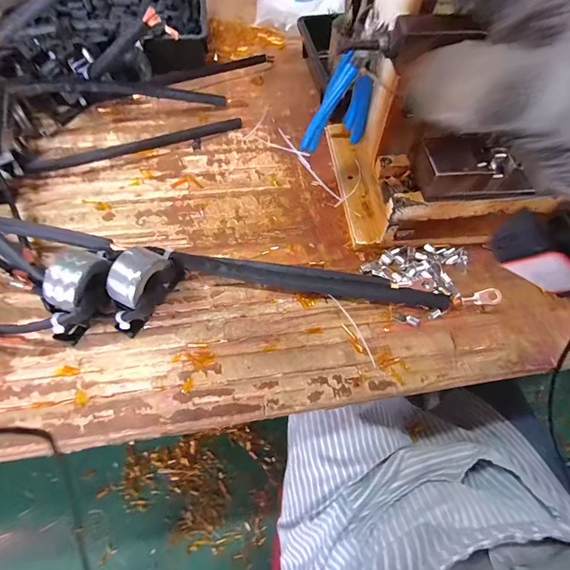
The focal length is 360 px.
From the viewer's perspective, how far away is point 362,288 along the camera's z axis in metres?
0.44

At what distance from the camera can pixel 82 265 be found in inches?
14.18

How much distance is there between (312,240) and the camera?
1.586ft

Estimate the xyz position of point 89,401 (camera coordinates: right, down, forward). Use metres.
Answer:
(-0.199, 0.119, 0.363)

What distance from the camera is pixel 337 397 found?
375 mm

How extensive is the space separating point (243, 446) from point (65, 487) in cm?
48.5

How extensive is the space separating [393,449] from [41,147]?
2.239ft

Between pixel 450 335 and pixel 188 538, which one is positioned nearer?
pixel 450 335

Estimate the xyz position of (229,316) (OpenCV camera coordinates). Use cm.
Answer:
(-6.6, 3.8, 42.2)

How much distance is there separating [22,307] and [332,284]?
374mm

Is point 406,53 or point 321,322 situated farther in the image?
point 321,322

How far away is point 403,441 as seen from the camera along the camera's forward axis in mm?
490

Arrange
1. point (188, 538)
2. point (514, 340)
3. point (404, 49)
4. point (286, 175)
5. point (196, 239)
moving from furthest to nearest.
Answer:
point (188, 538), point (286, 175), point (196, 239), point (514, 340), point (404, 49)

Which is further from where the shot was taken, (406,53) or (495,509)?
(495,509)

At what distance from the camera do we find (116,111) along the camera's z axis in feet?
2.01

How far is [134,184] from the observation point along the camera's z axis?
52.5 centimetres

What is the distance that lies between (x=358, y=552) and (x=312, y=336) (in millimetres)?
234

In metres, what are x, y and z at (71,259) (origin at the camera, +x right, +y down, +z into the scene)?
(-0.219, -0.026, 0.366)

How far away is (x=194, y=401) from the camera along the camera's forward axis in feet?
1.21

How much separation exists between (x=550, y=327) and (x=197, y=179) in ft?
1.66

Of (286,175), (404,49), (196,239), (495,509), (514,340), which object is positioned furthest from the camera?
(286,175)

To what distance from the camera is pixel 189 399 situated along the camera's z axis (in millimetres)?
371

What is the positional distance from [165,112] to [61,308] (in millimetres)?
411
